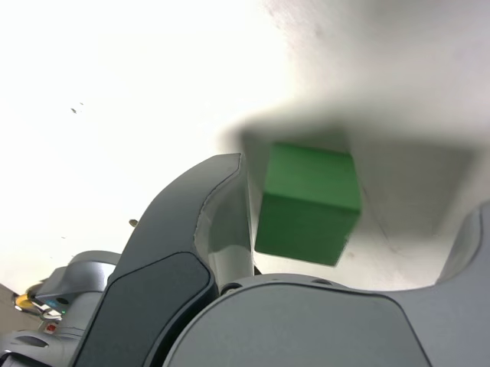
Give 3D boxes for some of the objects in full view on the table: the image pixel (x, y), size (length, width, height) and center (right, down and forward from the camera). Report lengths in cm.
green cube: [311, 205]; [3.7, 3.1, 4.5]; [2.8, 0.6, 13.9] cm

